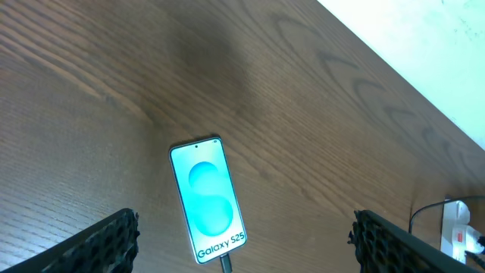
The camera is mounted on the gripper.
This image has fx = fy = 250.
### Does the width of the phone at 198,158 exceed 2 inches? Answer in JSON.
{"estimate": true}

